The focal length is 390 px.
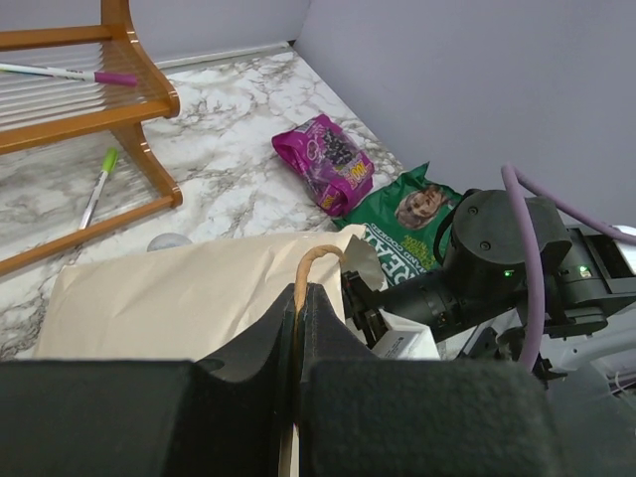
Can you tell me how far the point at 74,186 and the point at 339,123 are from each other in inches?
20.60

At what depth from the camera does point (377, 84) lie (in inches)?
33.99

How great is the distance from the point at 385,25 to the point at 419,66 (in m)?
0.113

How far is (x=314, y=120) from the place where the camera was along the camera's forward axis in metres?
0.701

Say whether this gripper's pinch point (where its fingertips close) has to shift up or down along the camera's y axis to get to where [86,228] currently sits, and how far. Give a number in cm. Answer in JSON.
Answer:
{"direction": "up", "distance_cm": 3.7}

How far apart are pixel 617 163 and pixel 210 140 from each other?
0.684 m

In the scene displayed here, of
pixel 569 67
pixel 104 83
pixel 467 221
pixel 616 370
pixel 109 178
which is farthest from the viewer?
pixel 616 370

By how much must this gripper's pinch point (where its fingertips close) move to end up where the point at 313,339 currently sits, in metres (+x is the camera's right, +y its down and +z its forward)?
(0.005, 0.003, -0.060)

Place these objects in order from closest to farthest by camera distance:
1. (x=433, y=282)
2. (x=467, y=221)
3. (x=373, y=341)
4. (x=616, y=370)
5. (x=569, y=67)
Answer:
(x=467, y=221), (x=373, y=341), (x=433, y=282), (x=569, y=67), (x=616, y=370)

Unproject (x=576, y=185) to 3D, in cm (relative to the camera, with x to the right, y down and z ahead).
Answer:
(46.1, -10.5, 69.6)

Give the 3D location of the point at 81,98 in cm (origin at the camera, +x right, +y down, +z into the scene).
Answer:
(-25.5, -15.4, 40.9)

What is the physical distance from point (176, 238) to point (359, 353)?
44.0 cm

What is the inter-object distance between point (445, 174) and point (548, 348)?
17.36 inches

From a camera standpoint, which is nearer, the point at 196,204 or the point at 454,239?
the point at 454,239

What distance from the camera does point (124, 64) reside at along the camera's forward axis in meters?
0.452

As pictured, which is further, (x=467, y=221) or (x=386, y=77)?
(x=386, y=77)

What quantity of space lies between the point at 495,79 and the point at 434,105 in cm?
12.7

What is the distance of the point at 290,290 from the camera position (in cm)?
13.3

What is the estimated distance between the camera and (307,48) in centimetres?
93.9

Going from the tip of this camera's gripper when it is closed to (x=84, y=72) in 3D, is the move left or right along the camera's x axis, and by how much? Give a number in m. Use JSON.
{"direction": "left", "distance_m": 0.246}

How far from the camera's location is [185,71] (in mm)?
716

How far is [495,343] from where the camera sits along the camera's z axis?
2.222ft

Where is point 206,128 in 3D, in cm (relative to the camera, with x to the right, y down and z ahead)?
(-19.8, -19.8, 66.7)

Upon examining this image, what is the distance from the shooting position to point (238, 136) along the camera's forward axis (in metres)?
0.690

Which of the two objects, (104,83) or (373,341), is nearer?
(373,341)

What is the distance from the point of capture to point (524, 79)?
67.8cm

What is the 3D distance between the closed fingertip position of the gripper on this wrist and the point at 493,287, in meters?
0.165
